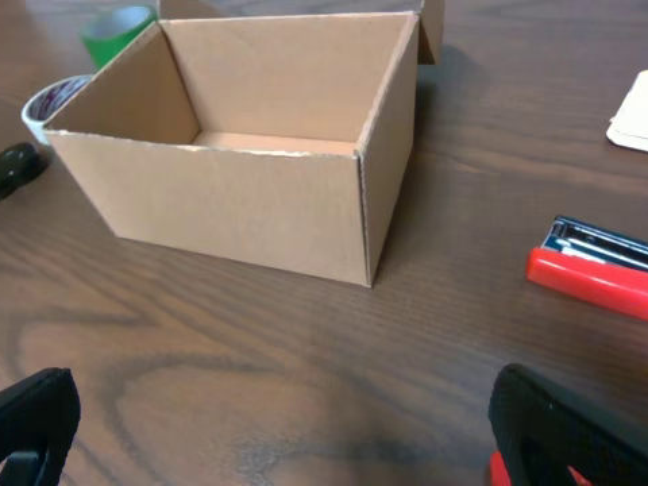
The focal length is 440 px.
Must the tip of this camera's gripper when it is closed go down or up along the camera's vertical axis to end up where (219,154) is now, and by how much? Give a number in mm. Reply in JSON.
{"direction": "up", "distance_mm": 76}

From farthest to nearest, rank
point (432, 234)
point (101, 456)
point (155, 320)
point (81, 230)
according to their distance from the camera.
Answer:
1. point (81, 230)
2. point (432, 234)
3. point (155, 320)
4. point (101, 456)

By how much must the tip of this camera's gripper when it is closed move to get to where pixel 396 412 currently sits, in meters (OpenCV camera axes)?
(0.044, 0.046, 0.118)

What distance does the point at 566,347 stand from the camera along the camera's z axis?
0.23 m

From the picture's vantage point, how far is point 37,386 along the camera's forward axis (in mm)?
81

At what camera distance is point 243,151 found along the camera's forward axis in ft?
0.64

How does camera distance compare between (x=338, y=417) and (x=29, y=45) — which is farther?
(x=29, y=45)

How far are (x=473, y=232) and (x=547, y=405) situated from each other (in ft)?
0.68

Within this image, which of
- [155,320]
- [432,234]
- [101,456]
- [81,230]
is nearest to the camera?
[101,456]

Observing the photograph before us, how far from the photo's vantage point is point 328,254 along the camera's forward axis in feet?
0.79

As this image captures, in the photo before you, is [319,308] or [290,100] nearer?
[319,308]

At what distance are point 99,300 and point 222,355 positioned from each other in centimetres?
10.1

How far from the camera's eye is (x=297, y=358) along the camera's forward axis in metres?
0.24

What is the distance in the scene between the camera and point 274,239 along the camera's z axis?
245 millimetres

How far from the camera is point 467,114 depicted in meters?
0.35

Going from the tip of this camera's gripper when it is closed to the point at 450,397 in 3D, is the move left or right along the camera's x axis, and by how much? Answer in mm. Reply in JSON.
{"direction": "right", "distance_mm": 69}

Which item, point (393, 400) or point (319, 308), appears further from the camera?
point (319, 308)

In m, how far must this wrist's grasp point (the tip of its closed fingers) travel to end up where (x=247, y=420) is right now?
0.14

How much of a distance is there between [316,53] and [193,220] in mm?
144

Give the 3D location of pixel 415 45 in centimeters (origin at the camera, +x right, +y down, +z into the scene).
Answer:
(5.3, -11.8, 26.5)

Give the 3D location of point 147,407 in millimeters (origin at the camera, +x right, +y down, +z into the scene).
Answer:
(-94, 88, 225)

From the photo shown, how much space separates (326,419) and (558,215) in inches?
7.31

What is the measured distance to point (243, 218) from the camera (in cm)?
23.8

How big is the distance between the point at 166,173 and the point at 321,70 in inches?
5.66

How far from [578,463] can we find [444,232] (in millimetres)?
213

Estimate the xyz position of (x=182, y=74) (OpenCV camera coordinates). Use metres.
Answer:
(-0.114, -0.136, 0.343)

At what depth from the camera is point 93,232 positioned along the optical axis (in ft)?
1.04
